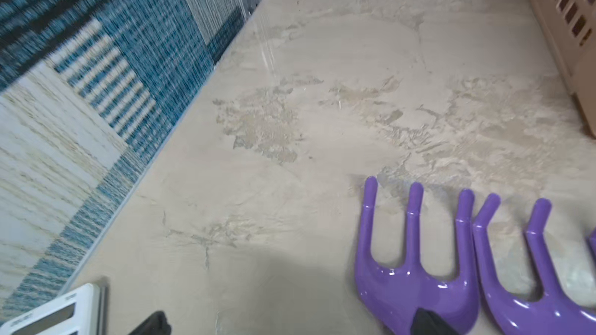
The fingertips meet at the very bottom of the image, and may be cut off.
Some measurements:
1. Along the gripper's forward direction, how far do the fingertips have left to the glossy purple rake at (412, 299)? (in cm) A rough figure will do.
The glossy purple rake at (412, 299): 4 cm.
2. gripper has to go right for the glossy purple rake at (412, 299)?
yes
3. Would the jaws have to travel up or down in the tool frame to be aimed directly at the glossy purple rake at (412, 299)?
Move the gripper down.
